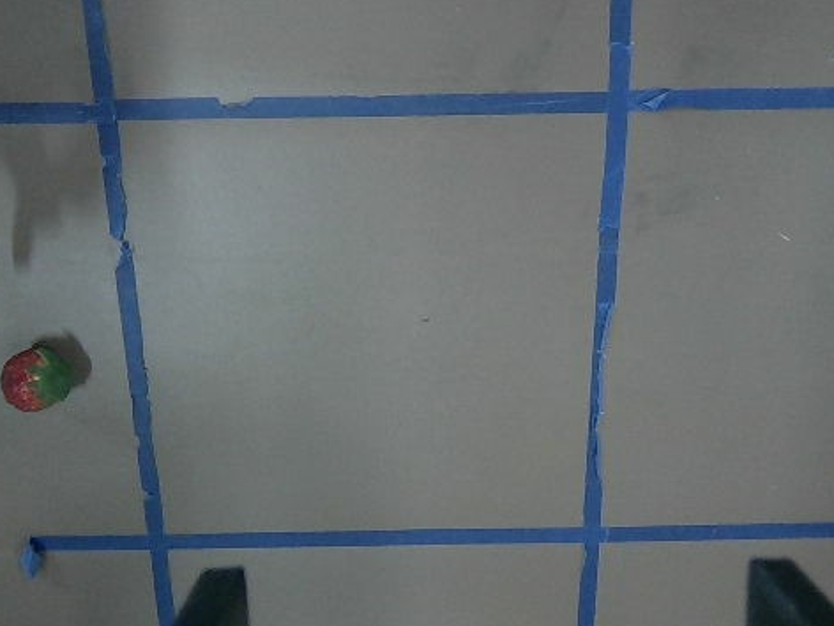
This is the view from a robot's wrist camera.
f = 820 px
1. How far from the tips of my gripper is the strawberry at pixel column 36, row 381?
That's about 31.4 cm.
